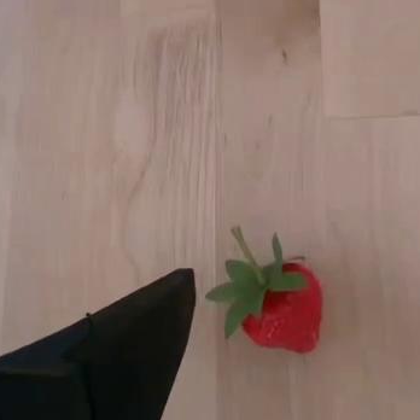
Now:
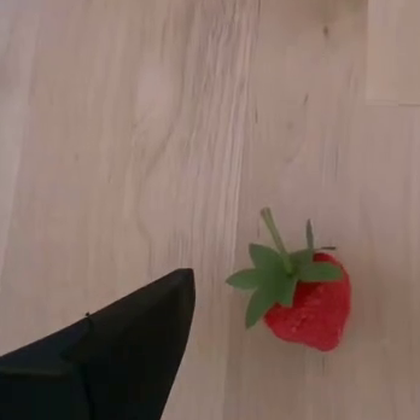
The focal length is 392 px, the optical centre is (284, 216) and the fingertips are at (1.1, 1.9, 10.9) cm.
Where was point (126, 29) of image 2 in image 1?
[100, 71]
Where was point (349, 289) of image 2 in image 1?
[319, 294]
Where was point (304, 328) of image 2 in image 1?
[280, 334]
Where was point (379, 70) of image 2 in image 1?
[336, 87]
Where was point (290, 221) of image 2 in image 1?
[262, 233]
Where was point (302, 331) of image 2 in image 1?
[278, 336]
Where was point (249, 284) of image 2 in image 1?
[226, 297]
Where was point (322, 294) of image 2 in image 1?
[291, 302]
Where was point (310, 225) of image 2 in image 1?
[277, 238]
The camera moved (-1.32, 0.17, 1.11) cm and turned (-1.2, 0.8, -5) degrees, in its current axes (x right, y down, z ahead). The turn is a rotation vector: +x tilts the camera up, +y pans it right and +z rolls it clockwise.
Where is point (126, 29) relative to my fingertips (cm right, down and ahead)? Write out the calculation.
In image 1: (100, 71)
Lens distortion: small
With the camera's turn undone = (100, 71) rotated by (1.2, -0.8, 5) degrees = (106, 45)
Disparity in x = 106 - 126 = -20 px
Pixels from centre = 106 - 284 = -178 px
Depth = (focal length × move right - pixels from centre × move ahead) / disparity = (392 × (-1.32) - (-178) × 1.11) / (-20) = (-517.44 - (-197.58)) / (-20) = -319.86 / (-20) = 16.0 cm
Right of the camera = (x - centre x) × depth / focal length = (126 - 284) × 16.0 / 392 = -6.4 cm
Down from the camera = (y - centre y) × depth / focal length = (29 - 216) × 16.0 / 392 = -7.6 cm
From the fingertips = (right, down, depth) - fingertips = (-6.4, -7.6, 16.0) - (1.1, 1.9, 10.9) = (-7.5, -9.5, 5.1) cm
Between the fingers? no
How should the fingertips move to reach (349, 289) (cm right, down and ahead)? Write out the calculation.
In image 1: (319, 294)
Lens distortion: small
With the camera's turn undone = (319, 294) rotated by (1.2, -0.8, 5) degrees = (307, 288)
Disparity in x = 307 - 349 = -42 px
Pixels from centre = 307 - 284 = 23 px
Depth = (focal length × move right - pixels from centre × move ahead) / disparity = (392 × (-1.32) - 23 × 1.11) / (-42) = (-517.44 - 25.53) / (-42) = -542.97 / (-42) = 12.9 cm
Right of the camera = (x - centre x) × depth / focal length = (349 - 284) × 12.9 / 392 = 2.1 cm
Down from the camera = (y - centre y) × depth / focal length = (289 - 216) × 12.9 / 392 = 2.4 cm
From the fingertips = (right, down, depth) - fingertips = (2.1, 2.4, 12.9) - (1.1, 1.9, 10.9) = (1.0, 0.5, 2.0) cm
Between the fingers? no
